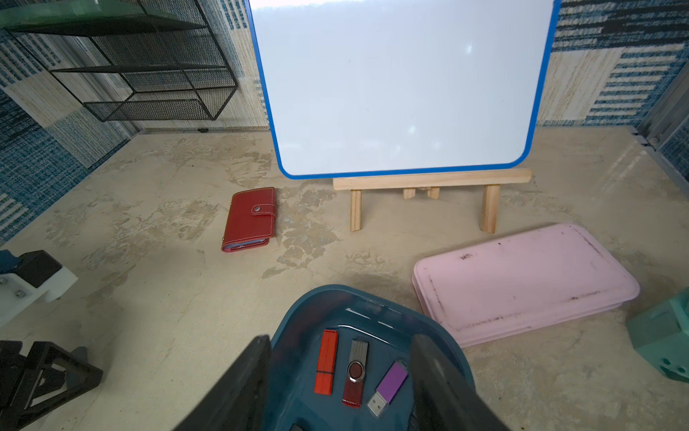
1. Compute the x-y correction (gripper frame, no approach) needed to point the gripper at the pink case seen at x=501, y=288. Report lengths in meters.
Right by 0.166 meters, down by 0.089 meters.
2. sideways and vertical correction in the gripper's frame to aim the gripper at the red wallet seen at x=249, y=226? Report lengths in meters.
Left by 0.145 meters, down by 0.100 meters.
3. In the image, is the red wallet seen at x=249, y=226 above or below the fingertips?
Above.
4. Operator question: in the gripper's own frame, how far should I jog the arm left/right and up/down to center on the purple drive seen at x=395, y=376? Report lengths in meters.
Right by 0.053 meters, down by 0.151 meters.
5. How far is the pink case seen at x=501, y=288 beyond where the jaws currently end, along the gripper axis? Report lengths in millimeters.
Around 132 millimeters.
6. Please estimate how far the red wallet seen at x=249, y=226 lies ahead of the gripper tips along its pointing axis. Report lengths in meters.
Around 0.268 meters.
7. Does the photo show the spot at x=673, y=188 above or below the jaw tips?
Above.
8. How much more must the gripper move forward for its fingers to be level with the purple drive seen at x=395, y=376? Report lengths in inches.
Around 3.3 inches.
